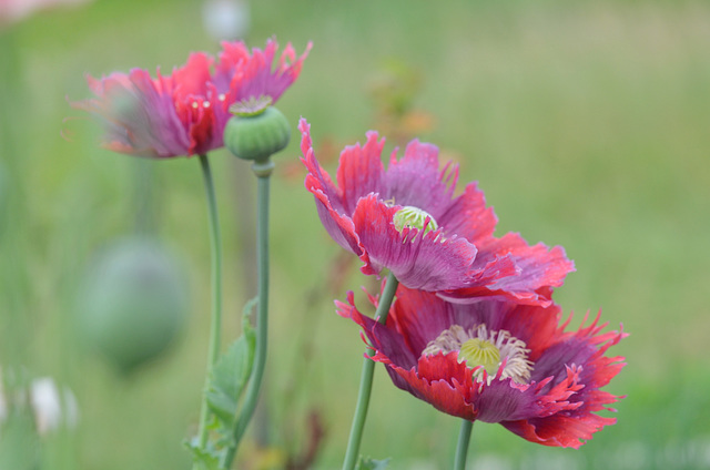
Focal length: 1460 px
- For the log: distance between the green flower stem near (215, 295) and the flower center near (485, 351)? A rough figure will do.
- 4 inches
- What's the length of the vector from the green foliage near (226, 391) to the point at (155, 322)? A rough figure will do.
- 6 inches
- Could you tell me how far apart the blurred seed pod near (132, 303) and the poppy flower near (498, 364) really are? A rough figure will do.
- 6 inches
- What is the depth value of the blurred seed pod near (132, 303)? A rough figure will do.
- 15 inches
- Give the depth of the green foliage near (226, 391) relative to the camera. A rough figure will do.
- 20 inches
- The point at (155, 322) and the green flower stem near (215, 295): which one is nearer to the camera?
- The point at (155, 322)
